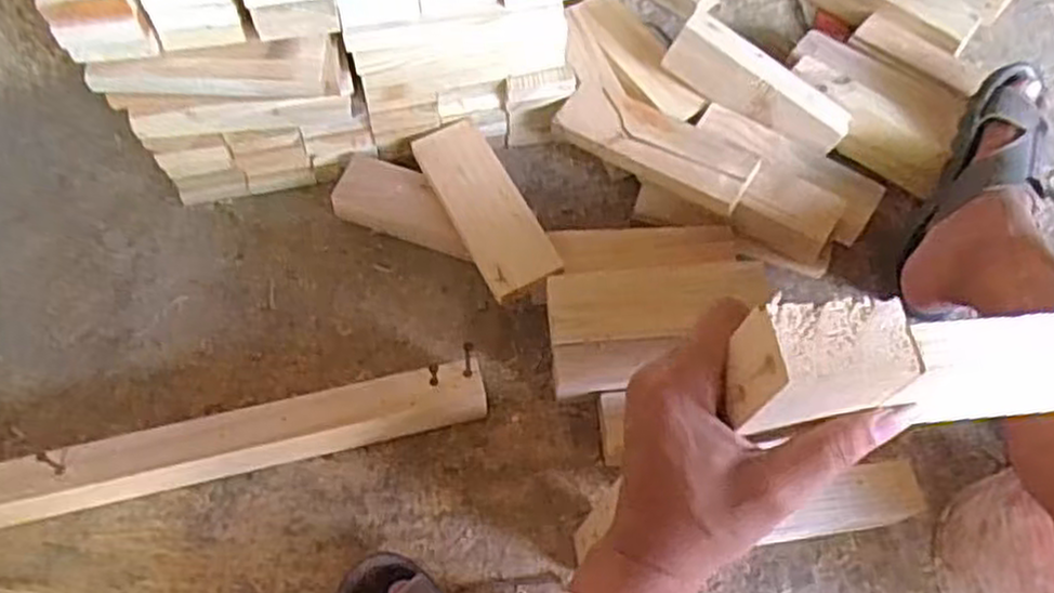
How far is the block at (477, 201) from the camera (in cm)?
77.9
